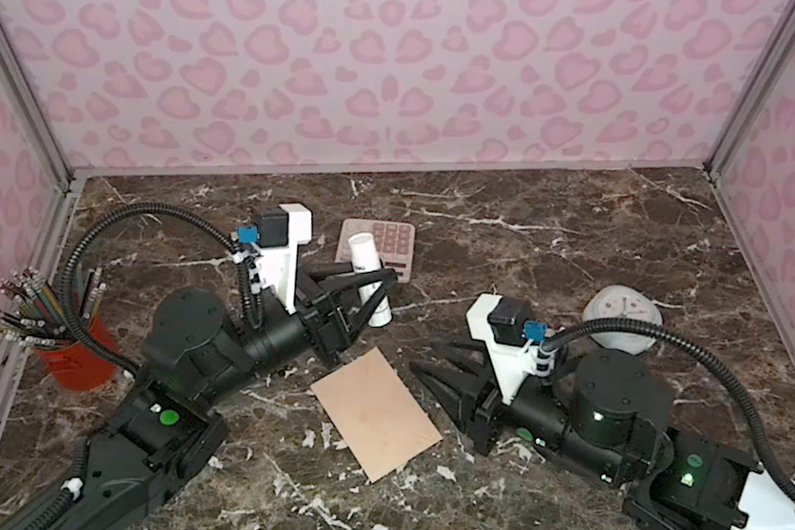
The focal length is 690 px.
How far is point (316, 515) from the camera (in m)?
0.85
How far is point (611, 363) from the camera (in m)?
0.53
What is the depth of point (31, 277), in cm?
85.8
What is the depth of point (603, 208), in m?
1.17
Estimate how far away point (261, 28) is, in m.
1.06
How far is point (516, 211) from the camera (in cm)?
117.1
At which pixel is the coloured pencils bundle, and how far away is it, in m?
(28, 310), 0.860 m
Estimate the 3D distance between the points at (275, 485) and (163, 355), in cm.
43.0
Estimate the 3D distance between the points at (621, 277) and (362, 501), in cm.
53.7
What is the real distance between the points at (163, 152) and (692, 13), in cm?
90.2
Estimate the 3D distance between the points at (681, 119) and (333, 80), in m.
0.61
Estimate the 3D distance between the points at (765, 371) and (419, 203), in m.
0.57
